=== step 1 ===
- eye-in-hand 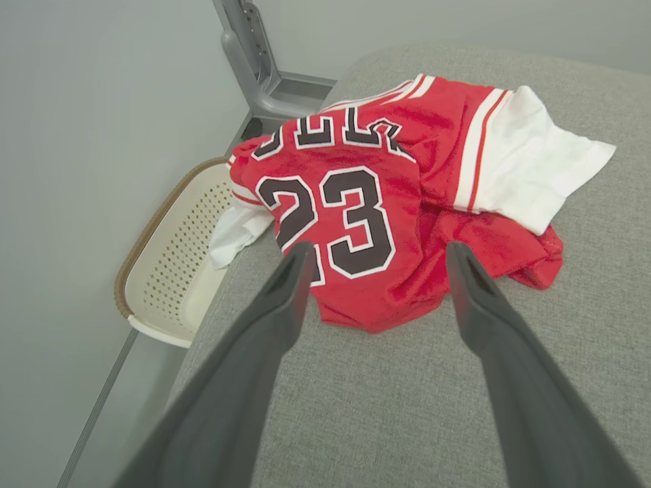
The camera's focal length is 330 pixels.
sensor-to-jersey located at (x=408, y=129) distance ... 9 in
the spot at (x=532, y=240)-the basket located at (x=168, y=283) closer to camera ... The spot at (x=532, y=240)
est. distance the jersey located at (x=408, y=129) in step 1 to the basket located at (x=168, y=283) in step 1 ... 19 in
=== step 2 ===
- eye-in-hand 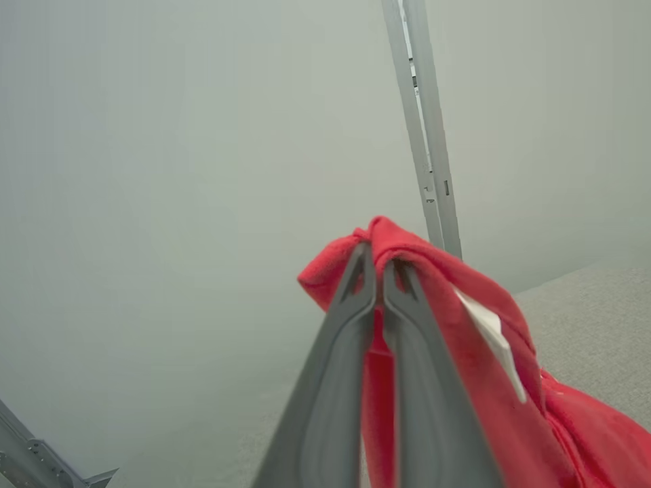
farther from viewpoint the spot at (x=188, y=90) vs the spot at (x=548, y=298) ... The spot at (x=188, y=90)
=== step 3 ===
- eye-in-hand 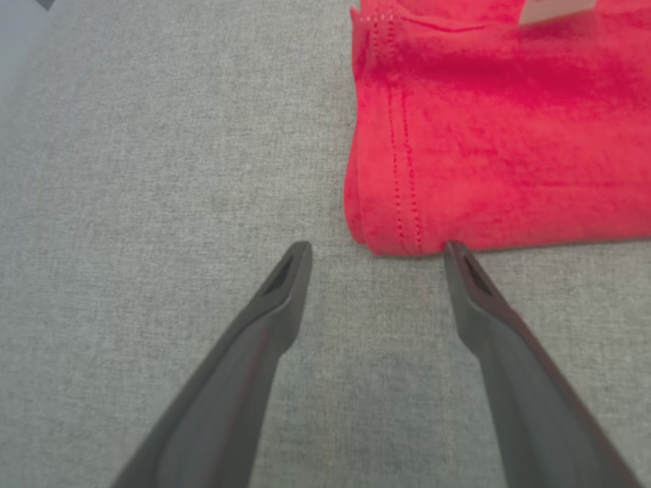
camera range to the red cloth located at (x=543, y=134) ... 4 in
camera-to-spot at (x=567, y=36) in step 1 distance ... 20 in
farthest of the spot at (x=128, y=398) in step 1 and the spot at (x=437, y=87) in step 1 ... The spot at (x=128, y=398) in step 1
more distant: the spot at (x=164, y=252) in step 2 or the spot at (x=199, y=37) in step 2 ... The spot at (x=164, y=252) in step 2
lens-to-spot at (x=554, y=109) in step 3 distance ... 4 in
